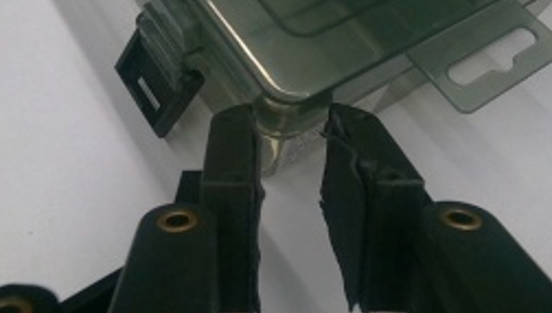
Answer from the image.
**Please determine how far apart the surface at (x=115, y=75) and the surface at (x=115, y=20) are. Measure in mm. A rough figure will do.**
It's about 23 mm.

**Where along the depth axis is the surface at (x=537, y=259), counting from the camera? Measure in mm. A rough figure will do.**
Depth: 141 mm.

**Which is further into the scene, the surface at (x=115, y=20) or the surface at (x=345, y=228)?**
The surface at (x=115, y=20) is farther.

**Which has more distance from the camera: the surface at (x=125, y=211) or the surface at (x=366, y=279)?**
The surface at (x=125, y=211) is more distant.

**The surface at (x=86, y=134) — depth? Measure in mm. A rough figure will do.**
Depth: 138 mm.

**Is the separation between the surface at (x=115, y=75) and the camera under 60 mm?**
no

